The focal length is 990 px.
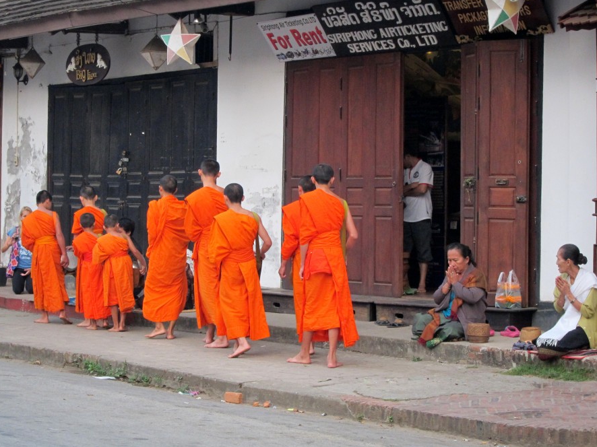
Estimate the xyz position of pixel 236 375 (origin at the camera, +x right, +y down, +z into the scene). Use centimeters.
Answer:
(-55, 135, 874)

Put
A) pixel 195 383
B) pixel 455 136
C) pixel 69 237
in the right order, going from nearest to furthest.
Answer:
pixel 195 383 < pixel 455 136 < pixel 69 237

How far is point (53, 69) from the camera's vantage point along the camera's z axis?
15.8 metres

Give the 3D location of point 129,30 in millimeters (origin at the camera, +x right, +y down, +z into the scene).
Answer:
(-2500, -2848, 14504)

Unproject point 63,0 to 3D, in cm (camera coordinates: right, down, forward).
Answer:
(-334, -318, 1397)

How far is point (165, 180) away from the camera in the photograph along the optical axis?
35.8 feet

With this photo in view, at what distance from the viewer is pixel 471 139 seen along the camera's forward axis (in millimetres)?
10485

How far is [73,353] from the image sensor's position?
996 cm

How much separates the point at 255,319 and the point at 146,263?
15.9ft

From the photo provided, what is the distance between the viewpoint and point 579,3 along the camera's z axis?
31.8ft

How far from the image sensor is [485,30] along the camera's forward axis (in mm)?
10340

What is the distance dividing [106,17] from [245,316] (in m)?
5.09

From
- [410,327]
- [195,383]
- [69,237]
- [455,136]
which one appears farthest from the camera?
[69,237]

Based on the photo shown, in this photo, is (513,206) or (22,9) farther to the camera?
(22,9)

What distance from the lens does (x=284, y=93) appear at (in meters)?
12.4

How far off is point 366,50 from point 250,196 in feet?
8.50

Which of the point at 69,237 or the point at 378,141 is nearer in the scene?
the point at 378,141

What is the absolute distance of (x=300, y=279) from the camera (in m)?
9.21

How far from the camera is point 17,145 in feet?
54.0

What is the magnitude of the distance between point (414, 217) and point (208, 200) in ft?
9.44

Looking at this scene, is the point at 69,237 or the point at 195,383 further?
the point at 69,237

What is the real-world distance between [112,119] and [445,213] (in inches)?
207

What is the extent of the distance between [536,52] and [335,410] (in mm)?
4505
